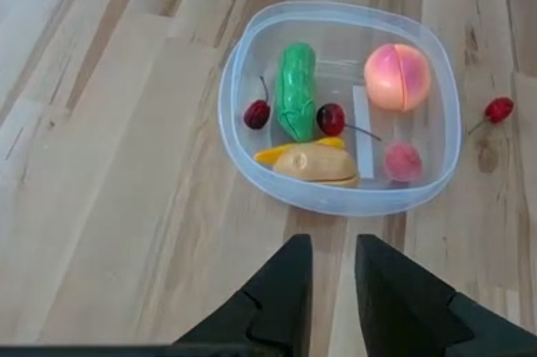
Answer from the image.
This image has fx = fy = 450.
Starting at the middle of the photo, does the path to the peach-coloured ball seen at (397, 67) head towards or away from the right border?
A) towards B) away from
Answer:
A
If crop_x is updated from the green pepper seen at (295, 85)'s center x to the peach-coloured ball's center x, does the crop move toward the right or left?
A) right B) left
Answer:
A
